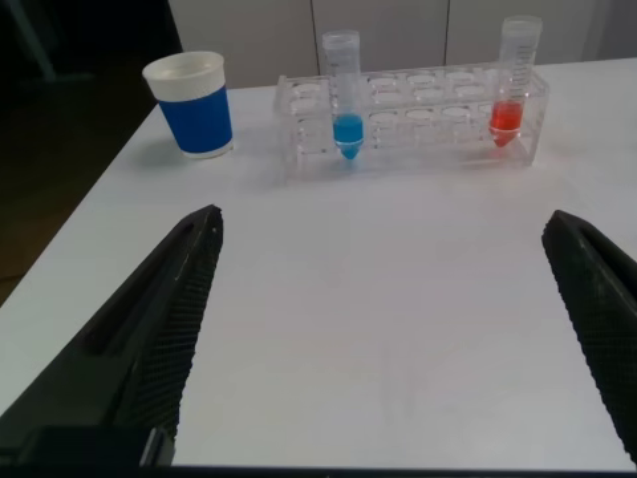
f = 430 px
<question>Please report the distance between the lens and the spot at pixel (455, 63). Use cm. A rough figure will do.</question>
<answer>Roughly 129 centimetres.</answer>
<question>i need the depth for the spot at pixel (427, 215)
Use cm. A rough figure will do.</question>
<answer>Roughly 36 centimetres.</answer>
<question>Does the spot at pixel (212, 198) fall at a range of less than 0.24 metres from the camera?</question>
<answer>No.</answer>
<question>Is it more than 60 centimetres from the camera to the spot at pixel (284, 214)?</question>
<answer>No.</answer>
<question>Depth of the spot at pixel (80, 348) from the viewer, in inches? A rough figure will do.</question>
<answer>Roughly 3 inches.</answer>
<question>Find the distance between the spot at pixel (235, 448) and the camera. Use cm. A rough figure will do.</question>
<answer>Roughly 23 centimetres.</answer>
